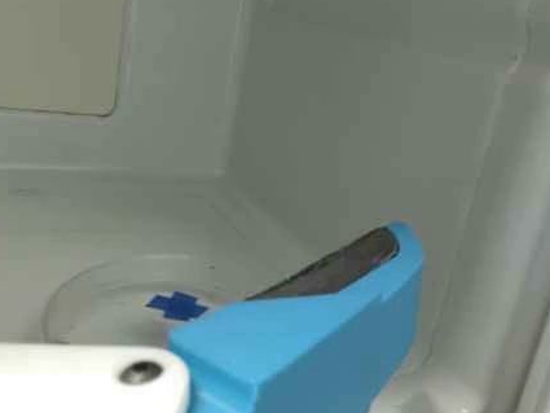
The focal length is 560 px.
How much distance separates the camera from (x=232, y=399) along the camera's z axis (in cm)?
7.1

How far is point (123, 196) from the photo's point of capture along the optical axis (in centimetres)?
39.0

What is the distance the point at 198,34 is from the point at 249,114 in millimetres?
68

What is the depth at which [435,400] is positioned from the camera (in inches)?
8.65

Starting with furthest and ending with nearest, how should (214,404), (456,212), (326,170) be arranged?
(326,170) > (456,212) > (214,404)

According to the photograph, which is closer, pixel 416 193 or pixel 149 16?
pixel 416 193

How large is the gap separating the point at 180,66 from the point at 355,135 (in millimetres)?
172

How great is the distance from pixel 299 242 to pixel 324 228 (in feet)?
0.091

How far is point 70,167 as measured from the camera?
0.412 m

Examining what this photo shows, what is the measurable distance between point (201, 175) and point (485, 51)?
0.890 ft

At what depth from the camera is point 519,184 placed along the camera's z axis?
197 millimetres

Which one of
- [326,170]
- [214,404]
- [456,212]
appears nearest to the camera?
[214,404]

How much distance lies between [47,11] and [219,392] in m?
0.364

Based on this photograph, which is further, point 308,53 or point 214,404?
point 308,53

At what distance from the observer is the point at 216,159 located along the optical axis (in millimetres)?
444

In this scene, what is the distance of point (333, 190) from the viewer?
12.42 inches

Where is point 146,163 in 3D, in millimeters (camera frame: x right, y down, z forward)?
(-95, -32, 428)

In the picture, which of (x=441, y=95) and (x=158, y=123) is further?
(x=158, y=123)

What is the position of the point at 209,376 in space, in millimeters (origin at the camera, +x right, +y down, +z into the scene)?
(-8, 21, 73)

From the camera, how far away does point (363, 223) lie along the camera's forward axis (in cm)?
29.0

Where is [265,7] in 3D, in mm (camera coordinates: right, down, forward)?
(-6, -140, 389)

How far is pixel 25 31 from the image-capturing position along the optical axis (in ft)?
1.229

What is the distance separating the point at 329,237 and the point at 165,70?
183mm
